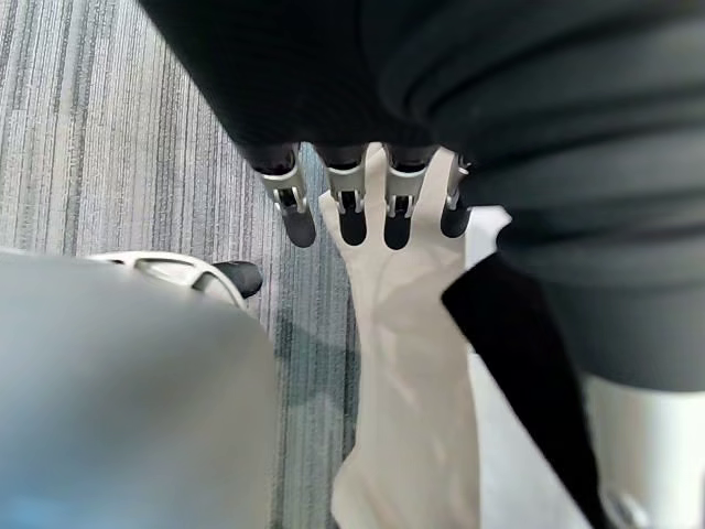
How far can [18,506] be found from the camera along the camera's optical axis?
10.5 cm

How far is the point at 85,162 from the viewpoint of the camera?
0.523m

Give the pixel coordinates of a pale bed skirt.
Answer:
(408, 365)

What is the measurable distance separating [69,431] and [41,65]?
26.80 inches

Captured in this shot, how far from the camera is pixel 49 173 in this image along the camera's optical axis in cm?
51.2

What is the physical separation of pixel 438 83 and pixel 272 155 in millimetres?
61

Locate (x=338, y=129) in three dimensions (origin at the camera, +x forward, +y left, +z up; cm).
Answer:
(8.0, 0.6, 3.5)

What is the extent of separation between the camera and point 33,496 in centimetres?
10.9

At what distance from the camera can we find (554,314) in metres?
0.068

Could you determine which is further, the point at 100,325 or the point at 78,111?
the point at 78,111

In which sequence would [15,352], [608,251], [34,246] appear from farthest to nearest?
1. [34,246]
2. [15,352]
3. [608,251]

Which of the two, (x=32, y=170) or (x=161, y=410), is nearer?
(x=161, y=410)

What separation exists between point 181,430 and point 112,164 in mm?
546

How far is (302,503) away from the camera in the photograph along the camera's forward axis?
21.43 inches

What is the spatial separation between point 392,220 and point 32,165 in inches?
25.19

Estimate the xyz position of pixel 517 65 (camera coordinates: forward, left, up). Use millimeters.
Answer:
(47, -22, 29)

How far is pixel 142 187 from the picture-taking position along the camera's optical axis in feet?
1.761

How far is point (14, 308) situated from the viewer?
0.144 meters
